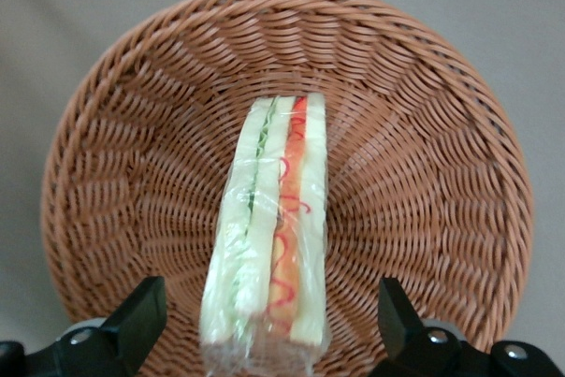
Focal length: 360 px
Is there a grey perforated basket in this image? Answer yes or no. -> no
Find a sandwich. Give the pixel, then the depth in centimeters. -> 271,237, 16.4 cm
Locate the basket with one point. -> 112,171
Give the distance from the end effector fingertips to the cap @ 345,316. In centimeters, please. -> no cap in view
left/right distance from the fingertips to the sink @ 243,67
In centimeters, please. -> sink not visible
